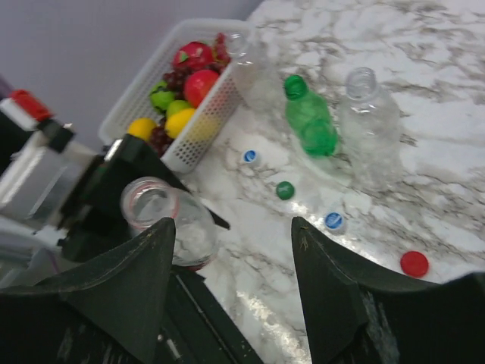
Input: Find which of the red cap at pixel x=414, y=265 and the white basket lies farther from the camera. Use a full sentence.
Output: Between the red cap at pixel x=414, y=265 and the white basket, the greater distance from the camera belongs to the white basket.
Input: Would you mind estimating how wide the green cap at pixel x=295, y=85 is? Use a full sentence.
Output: The real-world width of the green cap at pixel x=295, y=85 is close to 1.1 in.
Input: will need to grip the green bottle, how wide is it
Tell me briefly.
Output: The width of the green bottle is 2.2 in.
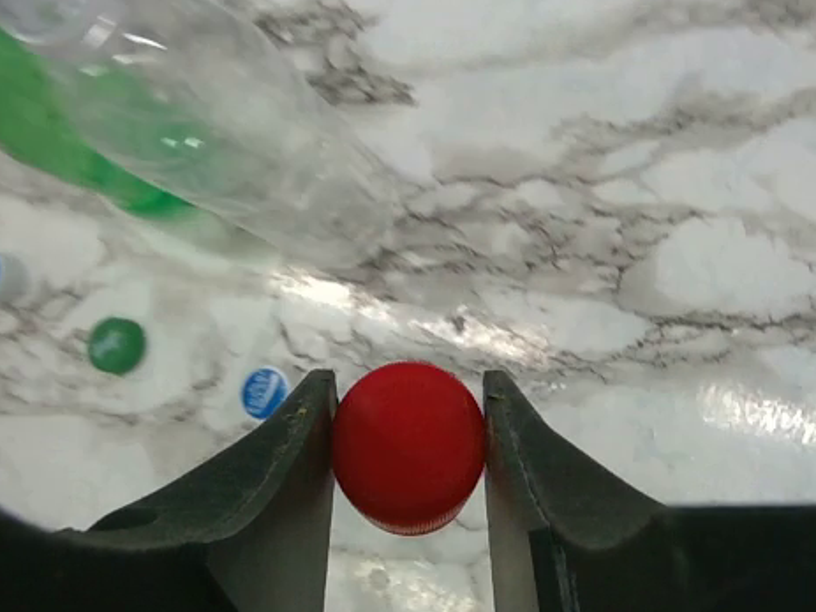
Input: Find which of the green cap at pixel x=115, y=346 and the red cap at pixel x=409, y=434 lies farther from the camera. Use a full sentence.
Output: Between the green cap at pixel x=115, y=346 and the red cap at pixel x=409, y=434, the greater distance from the camera belongs to the green cap.
